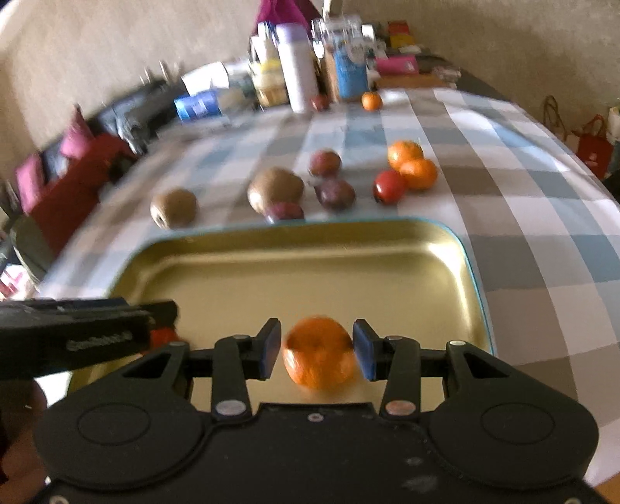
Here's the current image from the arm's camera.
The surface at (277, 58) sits 61 cm from the camera.
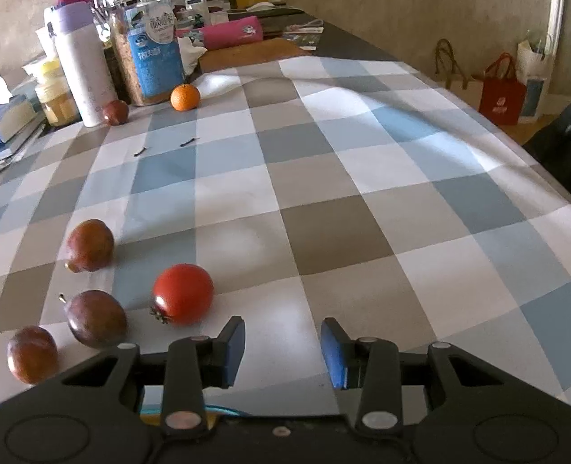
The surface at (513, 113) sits 170 cm from the camera.
